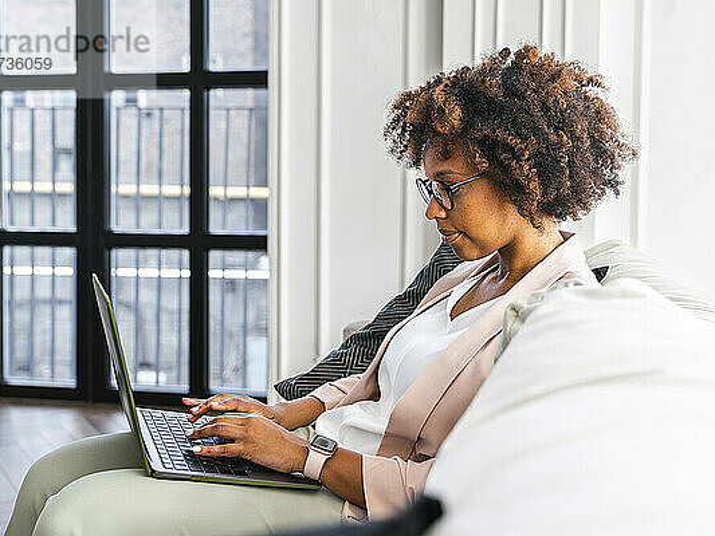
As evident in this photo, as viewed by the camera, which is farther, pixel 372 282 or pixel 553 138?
pixel 372 282

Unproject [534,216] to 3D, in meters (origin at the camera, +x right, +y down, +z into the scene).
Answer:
(0.30, -0.09, 1.48)

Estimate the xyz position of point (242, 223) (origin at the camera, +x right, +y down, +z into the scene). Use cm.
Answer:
(-52, -20, 399)

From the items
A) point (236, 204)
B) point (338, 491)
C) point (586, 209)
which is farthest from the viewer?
point (236, 204)

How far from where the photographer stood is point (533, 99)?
1475mm

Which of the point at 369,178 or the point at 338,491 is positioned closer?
the point at 338,491

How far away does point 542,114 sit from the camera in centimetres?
148

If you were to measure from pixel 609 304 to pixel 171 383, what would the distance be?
3.63 m

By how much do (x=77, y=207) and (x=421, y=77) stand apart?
2135 mm

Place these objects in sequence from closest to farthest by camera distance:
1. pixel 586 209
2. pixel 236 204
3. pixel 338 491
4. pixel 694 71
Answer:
pixel 338 491 → pixel 586 209 → pixel 694 71 → pixel 236 204

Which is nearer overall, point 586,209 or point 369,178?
point 586,209

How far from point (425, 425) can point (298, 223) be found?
4.49 ft

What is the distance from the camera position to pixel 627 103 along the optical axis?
2.34 m

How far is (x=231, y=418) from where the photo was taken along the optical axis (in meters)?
1.33

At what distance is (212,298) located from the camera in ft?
13.3

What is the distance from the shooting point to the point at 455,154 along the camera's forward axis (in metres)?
1.52

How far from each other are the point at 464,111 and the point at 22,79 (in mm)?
3167

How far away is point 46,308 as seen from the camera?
13.7 ft

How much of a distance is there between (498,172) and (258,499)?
2.20 feet

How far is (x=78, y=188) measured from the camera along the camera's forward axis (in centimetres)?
404

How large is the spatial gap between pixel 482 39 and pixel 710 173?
705 mm

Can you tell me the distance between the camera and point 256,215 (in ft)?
13.1

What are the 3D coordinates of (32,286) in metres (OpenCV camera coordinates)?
(-1.54, 0.09, 4.16)
